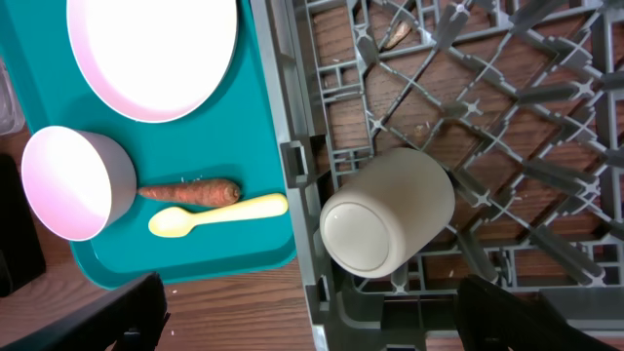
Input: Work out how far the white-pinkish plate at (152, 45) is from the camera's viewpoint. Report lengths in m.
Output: Around 0.314 metres.
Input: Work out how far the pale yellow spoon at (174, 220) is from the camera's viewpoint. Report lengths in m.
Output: Around 0.333 metres.
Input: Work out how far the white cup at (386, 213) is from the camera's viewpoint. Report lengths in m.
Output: Around 0.172 metres.
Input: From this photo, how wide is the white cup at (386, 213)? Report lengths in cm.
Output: Around 5.8 centimetres.
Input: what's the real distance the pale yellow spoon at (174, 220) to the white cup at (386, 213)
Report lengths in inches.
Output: Around 9.7 inches.
